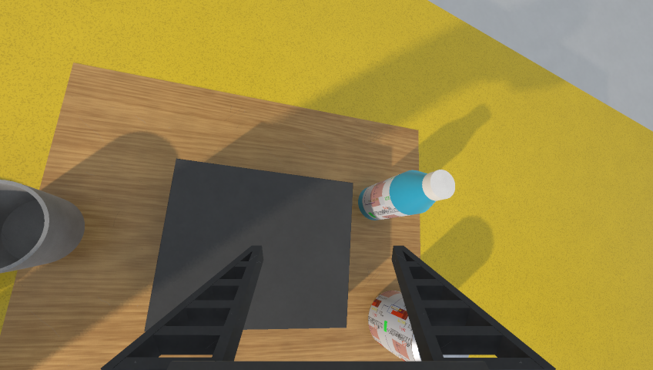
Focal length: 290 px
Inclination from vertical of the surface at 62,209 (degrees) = 3
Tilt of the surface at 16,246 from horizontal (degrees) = 0
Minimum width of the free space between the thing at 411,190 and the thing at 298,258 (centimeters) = 3.9
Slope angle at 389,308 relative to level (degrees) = 90
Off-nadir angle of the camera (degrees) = 21
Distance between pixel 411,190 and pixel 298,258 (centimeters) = 14.2
